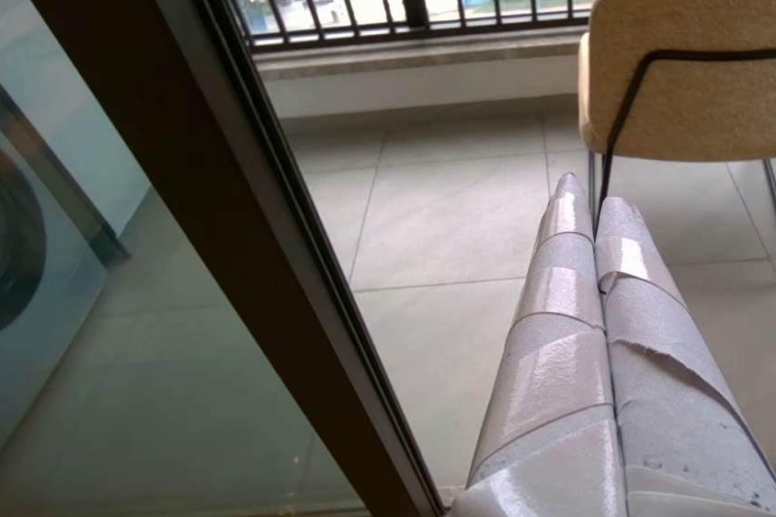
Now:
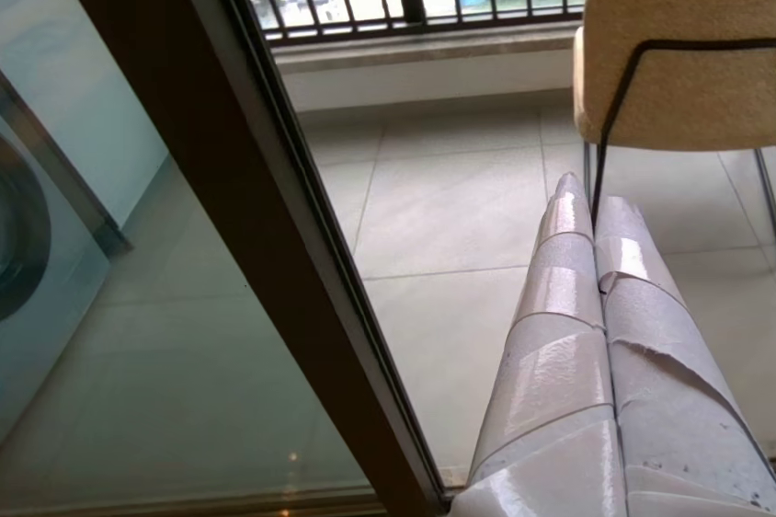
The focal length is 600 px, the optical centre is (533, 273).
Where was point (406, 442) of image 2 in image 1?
[404, 469]
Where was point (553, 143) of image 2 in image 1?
[557, 150]
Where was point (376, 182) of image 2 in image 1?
[377, 190]
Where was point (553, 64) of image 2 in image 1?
[558, 70]
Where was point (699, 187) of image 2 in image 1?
[706, 196]
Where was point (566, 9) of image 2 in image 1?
[572, 14]
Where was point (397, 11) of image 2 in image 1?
[400, 14]
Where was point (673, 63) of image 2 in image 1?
[681, 73]
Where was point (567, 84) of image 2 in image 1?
[572, 90]
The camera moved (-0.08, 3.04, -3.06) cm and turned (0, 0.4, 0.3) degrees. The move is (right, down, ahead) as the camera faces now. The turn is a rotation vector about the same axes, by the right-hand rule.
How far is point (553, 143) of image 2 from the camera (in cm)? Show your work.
In image 1: (557, 150)
Lens distortion: small
Without the rotation = (557, 150) rotated by (0, -0.4, -0.3) degrees = (552, 150)
Parallax in y = 150 − 143 = 7 px, too small to triangulate
Estimated depth ≈ 202.5 cm
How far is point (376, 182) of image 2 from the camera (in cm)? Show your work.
In image 1: (377, 190)
Lens distortion: small
Without the rotation = (377, 190) rotated by (0, -0.4, -0.3) degrees = (372, 191)
Parallax in y = 191 − 182 = 9 px, too small to triangulate
Estimated depth ≈ 192.0 cm
